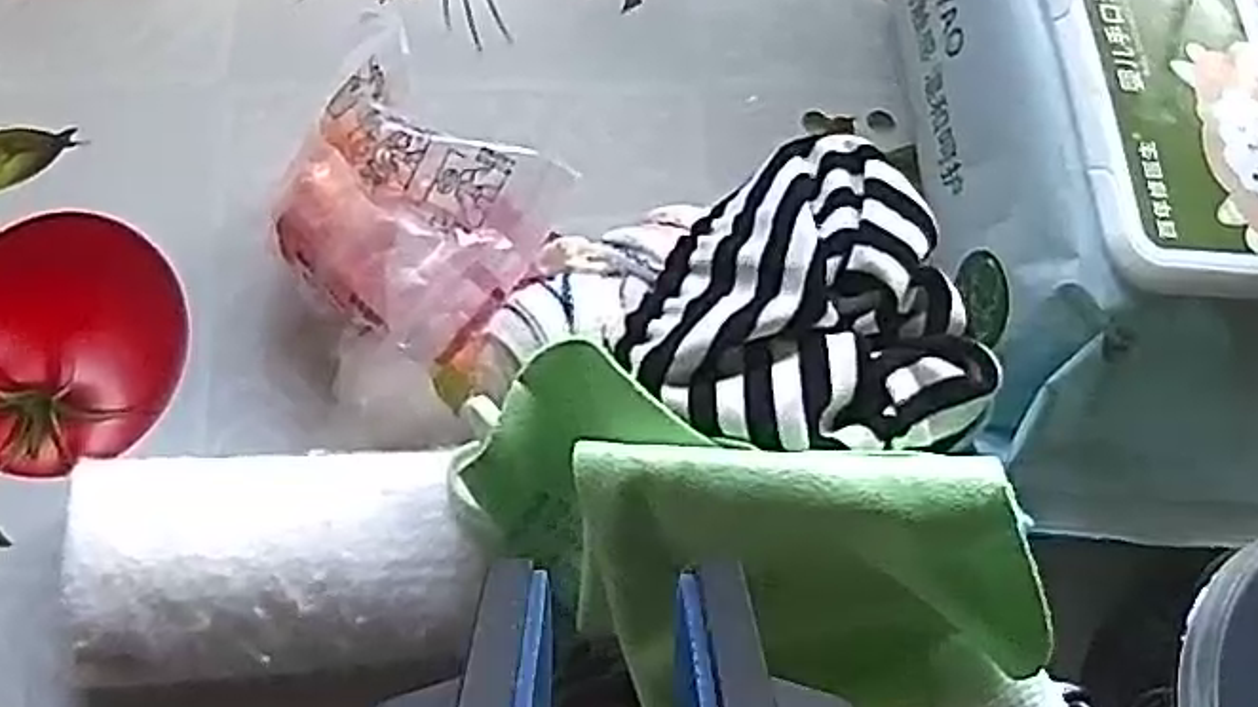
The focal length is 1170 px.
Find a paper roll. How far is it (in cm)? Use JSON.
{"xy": [190, 565], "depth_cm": 22.4}
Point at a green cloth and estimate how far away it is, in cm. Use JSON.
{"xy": [888, 565], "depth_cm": 19.4}
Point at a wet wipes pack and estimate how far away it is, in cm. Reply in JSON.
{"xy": [1108, 118], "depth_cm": 23.8}
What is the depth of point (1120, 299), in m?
0.225
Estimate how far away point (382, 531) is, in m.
0.231
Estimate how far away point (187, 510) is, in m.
0.229
